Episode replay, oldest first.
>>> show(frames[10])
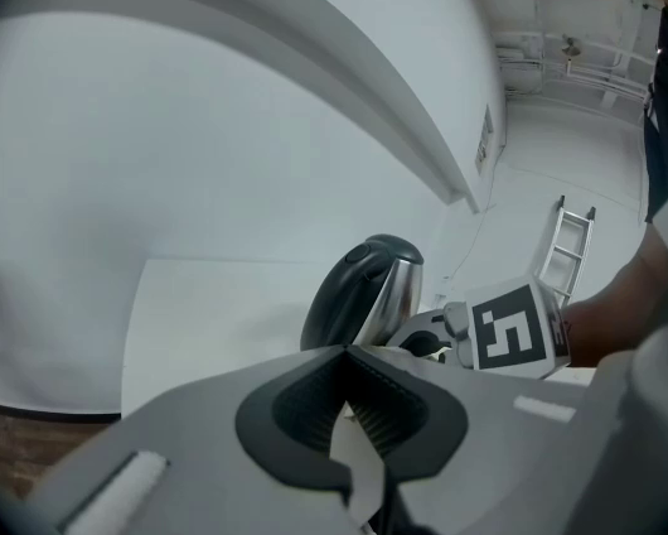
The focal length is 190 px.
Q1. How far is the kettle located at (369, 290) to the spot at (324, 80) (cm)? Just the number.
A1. 60.8

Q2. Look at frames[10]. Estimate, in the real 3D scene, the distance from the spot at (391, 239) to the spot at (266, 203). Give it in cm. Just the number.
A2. 40.4

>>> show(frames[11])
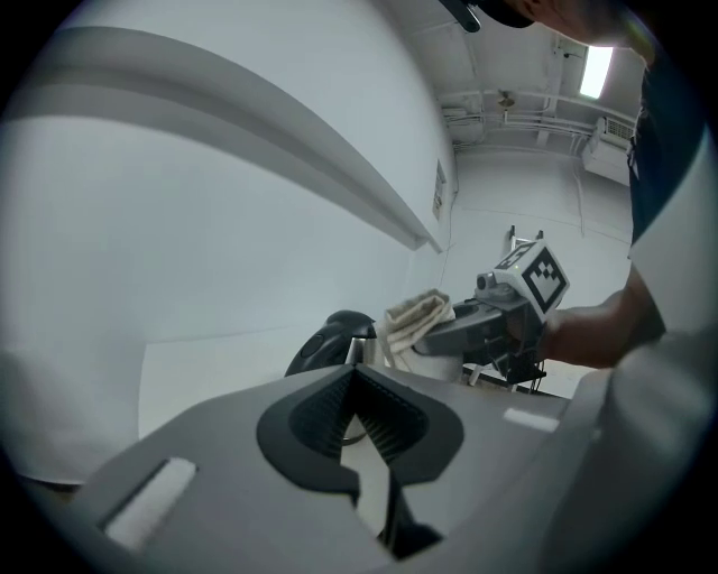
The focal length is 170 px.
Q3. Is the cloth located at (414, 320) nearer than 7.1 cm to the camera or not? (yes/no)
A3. No.

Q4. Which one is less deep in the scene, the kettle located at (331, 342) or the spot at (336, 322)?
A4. kettle located at (331, 342)

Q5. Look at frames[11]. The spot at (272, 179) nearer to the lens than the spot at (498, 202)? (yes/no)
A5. Yes.

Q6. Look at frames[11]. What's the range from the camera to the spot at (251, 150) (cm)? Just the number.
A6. 36.4

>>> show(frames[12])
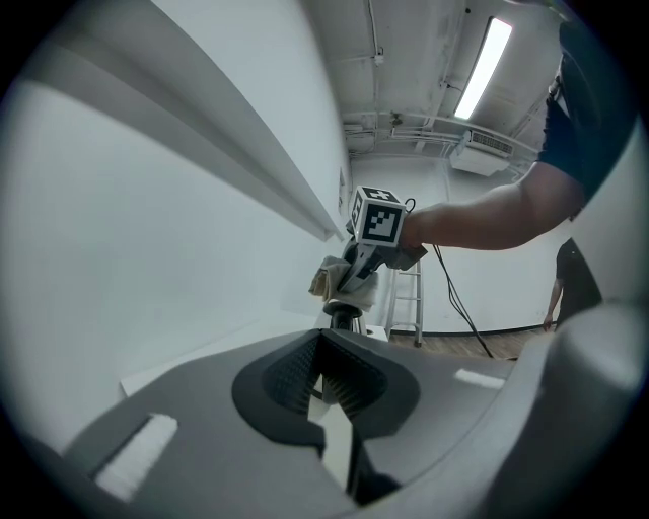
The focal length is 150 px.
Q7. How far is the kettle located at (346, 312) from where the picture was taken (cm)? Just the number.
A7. 29.6

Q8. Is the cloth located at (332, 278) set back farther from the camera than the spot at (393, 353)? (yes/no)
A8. Yes.

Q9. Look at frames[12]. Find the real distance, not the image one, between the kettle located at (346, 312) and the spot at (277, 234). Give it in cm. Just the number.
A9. 58.1

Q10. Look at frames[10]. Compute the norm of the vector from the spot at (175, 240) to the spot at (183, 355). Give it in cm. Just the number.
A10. 32.4

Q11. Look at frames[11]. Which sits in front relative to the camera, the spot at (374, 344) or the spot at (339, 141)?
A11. spot at (374, 344)

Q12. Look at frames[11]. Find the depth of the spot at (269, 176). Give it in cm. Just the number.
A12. 43.3

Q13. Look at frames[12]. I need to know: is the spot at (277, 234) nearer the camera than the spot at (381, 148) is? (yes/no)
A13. Yes.

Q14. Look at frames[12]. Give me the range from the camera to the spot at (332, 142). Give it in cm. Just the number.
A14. 109.8

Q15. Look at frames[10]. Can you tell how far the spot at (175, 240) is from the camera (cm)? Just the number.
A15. 40.1

